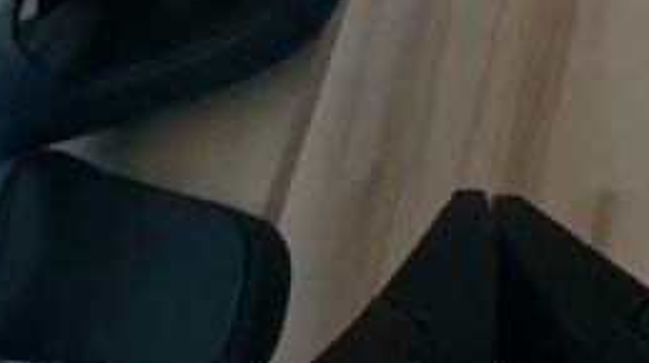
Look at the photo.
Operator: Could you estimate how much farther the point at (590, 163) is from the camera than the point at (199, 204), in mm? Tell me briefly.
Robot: Depth difference is 81 millimetres.
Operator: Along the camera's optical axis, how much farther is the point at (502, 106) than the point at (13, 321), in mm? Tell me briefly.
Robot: About 86 millimetres further away.
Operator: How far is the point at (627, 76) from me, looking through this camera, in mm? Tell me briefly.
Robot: Around 432 millimetres.
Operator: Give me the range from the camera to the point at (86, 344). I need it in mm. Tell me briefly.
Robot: It's about 365 millimetres away.
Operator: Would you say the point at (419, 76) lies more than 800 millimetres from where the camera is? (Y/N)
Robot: N
